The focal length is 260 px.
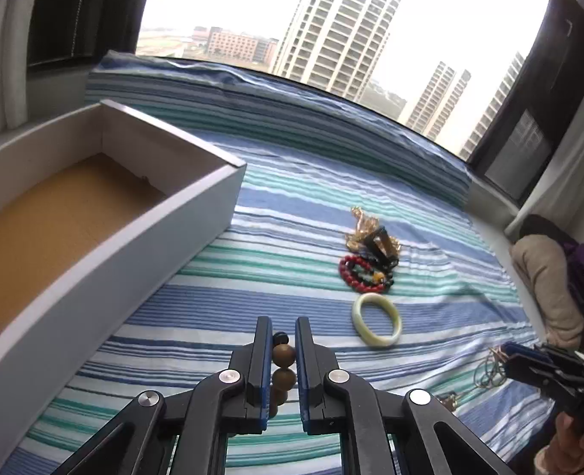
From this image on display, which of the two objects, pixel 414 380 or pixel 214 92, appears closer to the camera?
pixel 414 380

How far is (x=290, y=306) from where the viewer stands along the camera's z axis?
29.7 cm

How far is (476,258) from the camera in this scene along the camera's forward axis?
0.59 meters

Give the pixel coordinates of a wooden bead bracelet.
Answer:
[283, 372]

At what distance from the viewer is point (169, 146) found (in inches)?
11.84

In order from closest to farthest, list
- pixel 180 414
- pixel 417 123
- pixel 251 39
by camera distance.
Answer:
pixel 180 414 → pixel 251 39 → pixel 417 123

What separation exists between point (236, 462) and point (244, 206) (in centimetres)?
33.3

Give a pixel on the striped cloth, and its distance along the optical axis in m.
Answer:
(292, 197), 0.455 m

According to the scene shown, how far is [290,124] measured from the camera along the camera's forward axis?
0.58 m

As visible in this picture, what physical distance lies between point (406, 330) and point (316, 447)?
20.8cm

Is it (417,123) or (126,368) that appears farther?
(417,123)

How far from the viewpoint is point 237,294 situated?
283mm

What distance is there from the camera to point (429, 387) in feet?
0.88

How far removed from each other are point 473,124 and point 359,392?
3.716 ft

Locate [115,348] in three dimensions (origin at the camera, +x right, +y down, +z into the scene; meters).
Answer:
(-0.163, 0.100, 0.188)

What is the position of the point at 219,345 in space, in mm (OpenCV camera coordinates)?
(-70, 104, 234)

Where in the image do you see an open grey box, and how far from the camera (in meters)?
(82,248), 0.239 meters

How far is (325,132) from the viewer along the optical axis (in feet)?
2.01

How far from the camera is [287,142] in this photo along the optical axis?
0.60m

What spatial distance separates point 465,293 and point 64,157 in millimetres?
776
